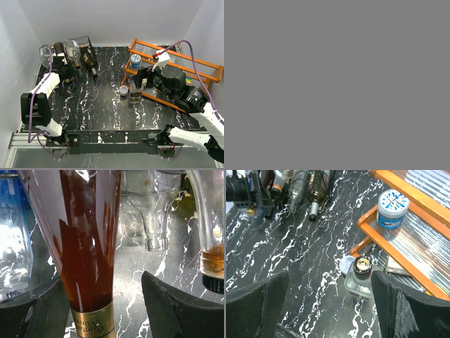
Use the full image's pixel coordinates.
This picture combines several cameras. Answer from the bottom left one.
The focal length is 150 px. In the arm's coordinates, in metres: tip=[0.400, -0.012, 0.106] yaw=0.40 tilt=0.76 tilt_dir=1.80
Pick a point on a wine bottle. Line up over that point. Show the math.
Wine bottle: at (86, 240)
Going straight down, the gripper lands at: (99, 259)
Offset right in the picture ≈ -0.020 m
Offset up in the picture ≈ 0.035 m
Picture right, in the arm's axes = (cos(yaw), sin(yaw)) = (cos(0.40), sin(0.40)) = (0.921, 0.389)
Picture up, in the arm's axes = (-sin(yaw), cos(yaw)) = (-0.389, 0.921)
Move = offset right × picture right + offset up × picture up = -0.020 × (0.921, 0.389) + 0.035 × (-0.389, 0.921) = (-0.032, 0.024) m
Target = tip + move = (0.400, -0.012) + (-0.032, 0.024) = (0.368, 0.012) m
Length of the move = √((-0.032)² + 0.024²) = 0.040 m
Lined up already (within 0.02 m)? 0.040 ≥ 0.02, so no
